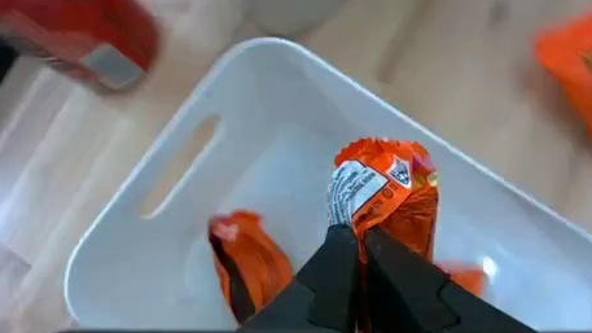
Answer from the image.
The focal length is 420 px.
Relative to the white bin @ (x=150, y=237), the surface at (x=91, y=70) is further back by 4.1 cm.
Relative to the orange sweet @ (x=385, y=196), the surface at (x=235, y=314) is further back by 11.3 cm.
Relative to the surface at (x=258, y=58), the surface at (x=501, y=160) is further back by 4.1 cm.
Relative to the surface at (x=398, y=299), the surface at (x=167, y=16) is further back by 21.4 cm.
